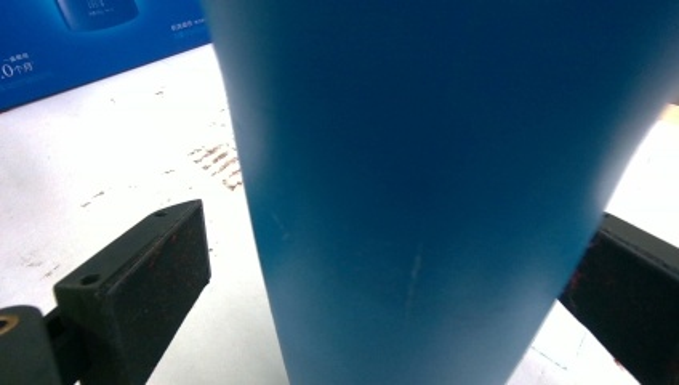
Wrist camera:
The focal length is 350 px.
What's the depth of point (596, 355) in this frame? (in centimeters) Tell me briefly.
15 cm from the camera.
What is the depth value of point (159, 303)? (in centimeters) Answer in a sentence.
The camera is 7 cm from point (159, 303).
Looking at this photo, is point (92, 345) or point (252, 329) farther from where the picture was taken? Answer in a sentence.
Point (252, 329) is the farther one.
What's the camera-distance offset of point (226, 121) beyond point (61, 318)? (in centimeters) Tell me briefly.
Roughly 23 cm.
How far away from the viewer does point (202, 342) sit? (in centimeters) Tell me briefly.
Estimated at 15 cm.
